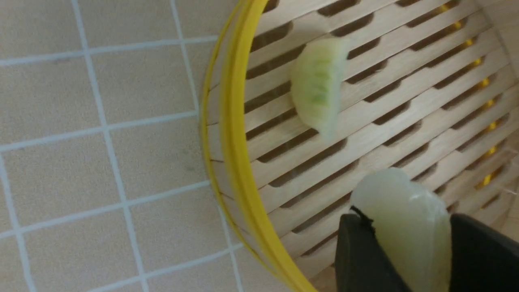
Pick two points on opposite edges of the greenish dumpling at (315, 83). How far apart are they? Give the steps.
True size ≈ 5.4 cm
Endpoints: (309, 127), (323, 38)
Apparent size = √((323 − 309)² + (127 − 38)²) = 90 px
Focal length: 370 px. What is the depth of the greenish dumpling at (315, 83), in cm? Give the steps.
Distance = focal length × true size / apparent size = 370 × 5.4 / 90 = 22.2 cm
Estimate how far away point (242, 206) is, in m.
0.159
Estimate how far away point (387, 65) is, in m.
0.252
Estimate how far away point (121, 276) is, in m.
0.202
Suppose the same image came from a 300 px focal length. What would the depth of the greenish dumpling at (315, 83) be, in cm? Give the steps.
Distance = focal length × true size / apparent size = 300 × 5.4 / 90 = 18.0 cm
